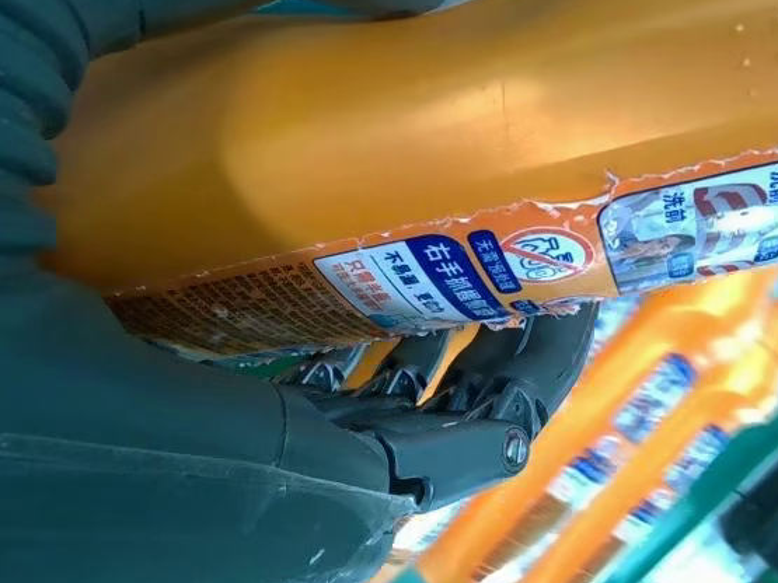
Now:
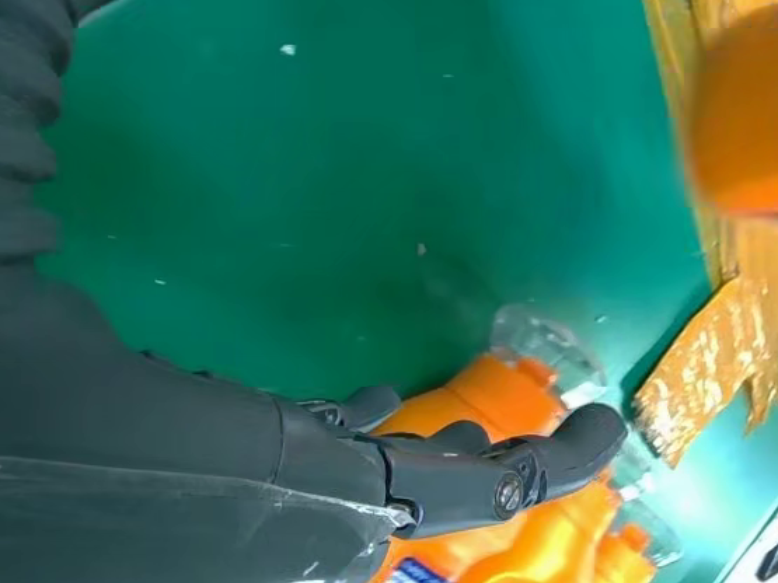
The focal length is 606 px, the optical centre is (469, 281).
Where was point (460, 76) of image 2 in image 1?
out of view
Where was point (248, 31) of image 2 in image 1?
out of view
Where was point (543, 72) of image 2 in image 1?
out of view
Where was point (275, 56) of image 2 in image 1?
out of view
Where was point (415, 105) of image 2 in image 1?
out of view
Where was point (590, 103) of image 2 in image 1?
out of view
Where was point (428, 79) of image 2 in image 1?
out of view
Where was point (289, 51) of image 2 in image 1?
out of view
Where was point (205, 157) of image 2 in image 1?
out of view
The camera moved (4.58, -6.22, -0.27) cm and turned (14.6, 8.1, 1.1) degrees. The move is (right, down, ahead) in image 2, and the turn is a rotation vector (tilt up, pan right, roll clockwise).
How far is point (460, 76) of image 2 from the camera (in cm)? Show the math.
Match in image 1: out of view, so can't triangulate
Depth by eye ≈ 26.2 cm
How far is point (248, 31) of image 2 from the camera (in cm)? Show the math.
Match in image 1: out of view, so can't triangulate
Depth by eye ≈ 20.4 cm
